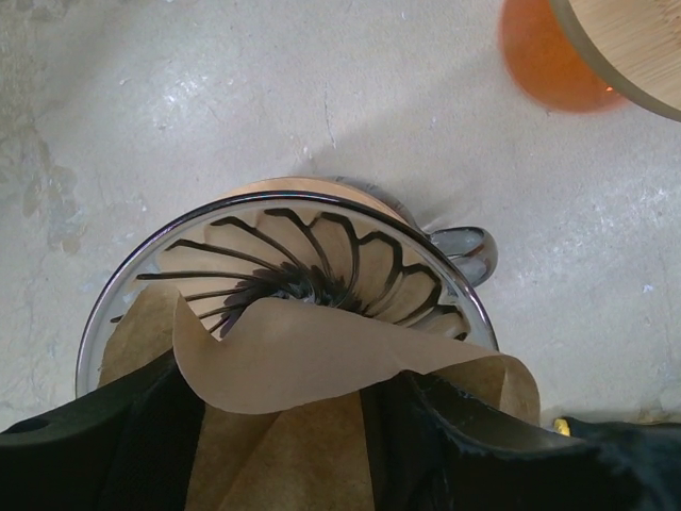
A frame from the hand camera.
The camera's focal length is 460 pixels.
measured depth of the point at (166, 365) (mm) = 103
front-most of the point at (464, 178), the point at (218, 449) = point at (218, 449)
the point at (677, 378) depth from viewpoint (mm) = 278
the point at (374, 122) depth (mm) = 261
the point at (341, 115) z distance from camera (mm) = 261
